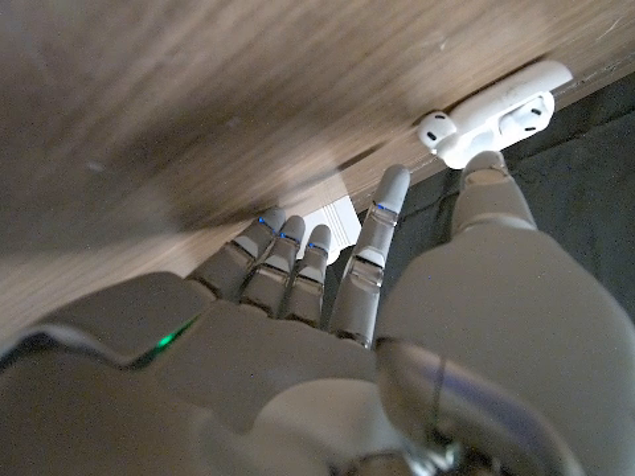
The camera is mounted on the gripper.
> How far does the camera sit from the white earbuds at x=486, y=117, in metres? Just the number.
0.146
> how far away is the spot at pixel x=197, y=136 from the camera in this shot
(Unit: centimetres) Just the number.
7.3
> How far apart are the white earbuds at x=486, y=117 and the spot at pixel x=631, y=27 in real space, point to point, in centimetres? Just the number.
11.9
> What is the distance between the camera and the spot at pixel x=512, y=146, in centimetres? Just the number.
55.3
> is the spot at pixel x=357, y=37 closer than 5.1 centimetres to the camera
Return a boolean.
false
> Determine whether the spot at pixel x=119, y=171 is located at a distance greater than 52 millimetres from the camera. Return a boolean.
true
